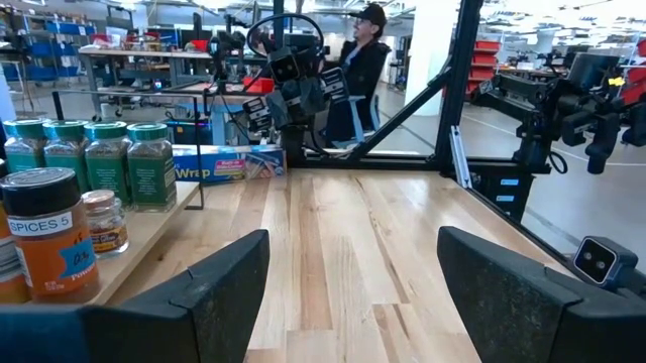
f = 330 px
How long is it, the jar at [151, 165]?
4.4 in.
